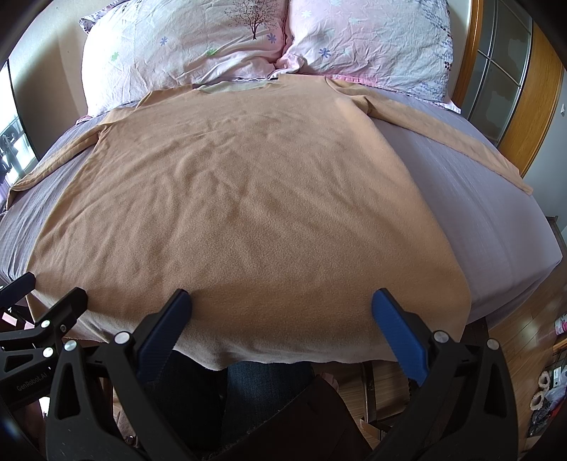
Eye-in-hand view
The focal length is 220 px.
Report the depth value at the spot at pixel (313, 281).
11.9 centimeters

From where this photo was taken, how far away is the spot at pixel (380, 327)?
9.5 centimeters

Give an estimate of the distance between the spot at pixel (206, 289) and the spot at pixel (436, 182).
23.2 centimeters

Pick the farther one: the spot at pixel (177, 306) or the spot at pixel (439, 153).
The spot at pixel (439, 153)

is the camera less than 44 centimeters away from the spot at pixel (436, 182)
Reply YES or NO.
YES

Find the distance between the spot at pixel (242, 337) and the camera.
10.1 centimeters

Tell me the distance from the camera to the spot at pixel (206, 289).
11.4 centimeters

